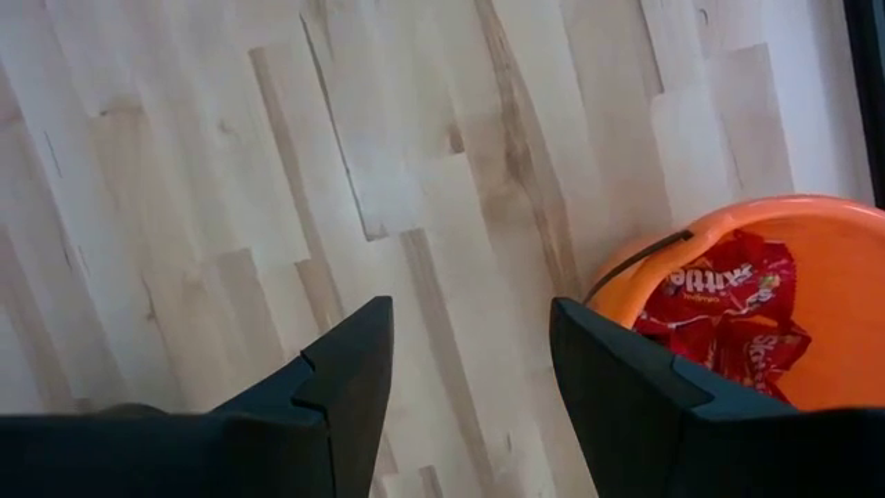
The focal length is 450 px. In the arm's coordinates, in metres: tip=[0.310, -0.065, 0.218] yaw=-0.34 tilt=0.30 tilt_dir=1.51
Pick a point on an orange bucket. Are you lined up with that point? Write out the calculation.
Orange bucket: pixel (831, 228)
Spot straight below the gripper: (482, 250)
Error right in the picture ≈ 0.161 m
Error up in the picture ≈ 0.020 m
Picture right, in the arm's axes = (cos(yaw), sin(yaw)) = (cos(-0.34), sin(-0.34)) = (0.943, -0.333)
Picture up, in the arm's axes = (-sin(yaw), cos(yaw)) = (0.333, 0.943)
Move = error right × picture right + error up × picture up = 0.161 × (0.943, -0.333) + 0.020 × (0.333, 0.943) = (0.158, -0.035) m
Target = tip + move = (0.310, -0.065) + (0.158, -0.035) = (0.468, -0.100) m
Length of the move = √(0.158² + (-0.035)²) = 0.162 m
Lined up (within 0.02 m)? 0.162 ≥ 0.02, so no
